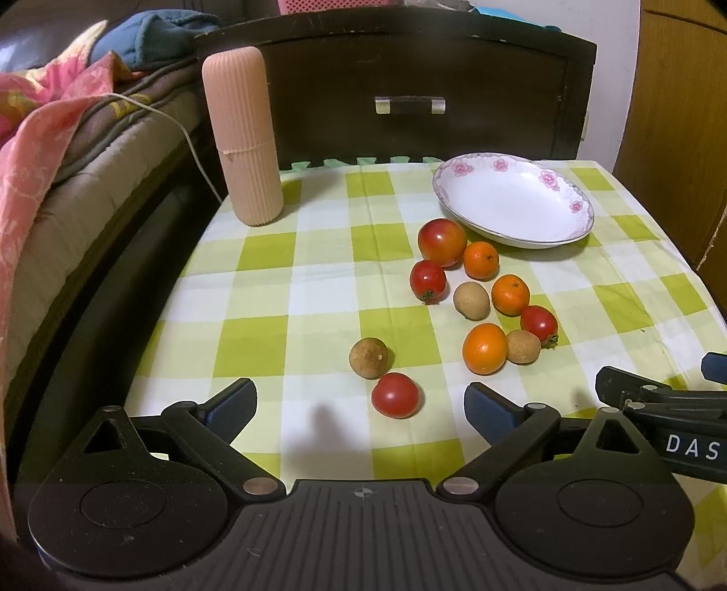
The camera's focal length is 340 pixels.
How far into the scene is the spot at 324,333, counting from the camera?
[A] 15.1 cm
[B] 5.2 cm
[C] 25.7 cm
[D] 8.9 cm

C

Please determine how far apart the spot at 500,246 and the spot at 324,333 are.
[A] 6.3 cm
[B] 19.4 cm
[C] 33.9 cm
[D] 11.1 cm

B

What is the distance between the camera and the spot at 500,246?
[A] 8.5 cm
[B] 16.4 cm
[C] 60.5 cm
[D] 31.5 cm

D

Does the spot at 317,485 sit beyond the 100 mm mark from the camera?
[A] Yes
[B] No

B

